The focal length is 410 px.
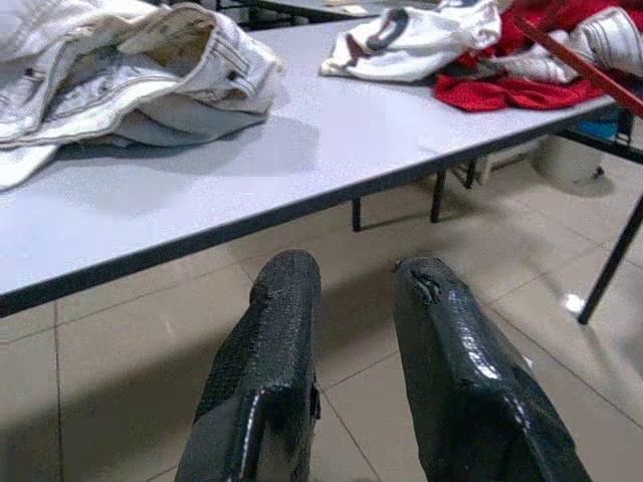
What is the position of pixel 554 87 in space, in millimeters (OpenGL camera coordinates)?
(276, 189, -486)

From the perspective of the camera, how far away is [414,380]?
81mm

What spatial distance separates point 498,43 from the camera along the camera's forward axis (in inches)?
20.19

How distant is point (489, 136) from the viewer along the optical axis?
1.371 ft

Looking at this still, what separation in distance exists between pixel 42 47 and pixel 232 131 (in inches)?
7.65

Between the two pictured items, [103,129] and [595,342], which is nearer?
[103,129]

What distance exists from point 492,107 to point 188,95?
0.337 m

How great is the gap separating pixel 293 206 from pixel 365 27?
1.467 feet

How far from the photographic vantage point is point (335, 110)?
0.476 metres

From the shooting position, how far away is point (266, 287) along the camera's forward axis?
0.078m

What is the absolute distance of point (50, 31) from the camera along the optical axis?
394 millimetres

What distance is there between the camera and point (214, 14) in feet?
1.022

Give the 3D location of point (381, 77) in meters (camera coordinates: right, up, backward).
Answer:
(0.078, 0.231, -0.565)

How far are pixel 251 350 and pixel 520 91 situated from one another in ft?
1.766

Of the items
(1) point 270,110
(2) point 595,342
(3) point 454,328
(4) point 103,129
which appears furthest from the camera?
(2) point 595,342

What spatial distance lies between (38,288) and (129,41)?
226 millimetres

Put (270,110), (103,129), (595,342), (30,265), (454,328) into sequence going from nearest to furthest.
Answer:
1. (454,328)
2. (30,265)
3. (103,129)
4. (270,110)
5. (595,342)

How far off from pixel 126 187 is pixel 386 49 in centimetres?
40.9

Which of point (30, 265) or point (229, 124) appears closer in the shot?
point (30, 265)

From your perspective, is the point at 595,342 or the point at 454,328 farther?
the point at 595,342

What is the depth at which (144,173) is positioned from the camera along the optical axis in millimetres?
352

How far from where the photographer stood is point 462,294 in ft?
0.244

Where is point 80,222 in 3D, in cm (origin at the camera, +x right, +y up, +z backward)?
(-17.8, 1.6, -29.4)
